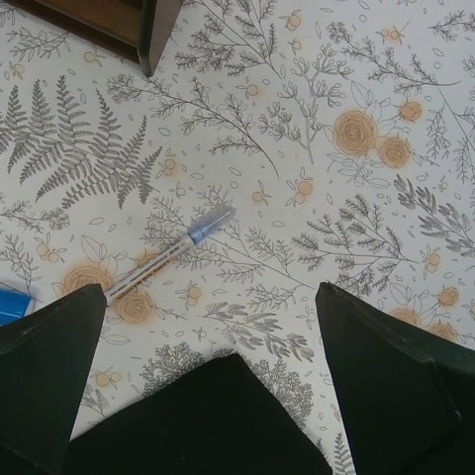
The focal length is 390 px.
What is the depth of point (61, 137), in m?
0.312
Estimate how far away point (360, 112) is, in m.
0.337
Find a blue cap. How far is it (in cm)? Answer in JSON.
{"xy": [223, 213], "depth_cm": 32.4}
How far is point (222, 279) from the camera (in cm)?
33.3
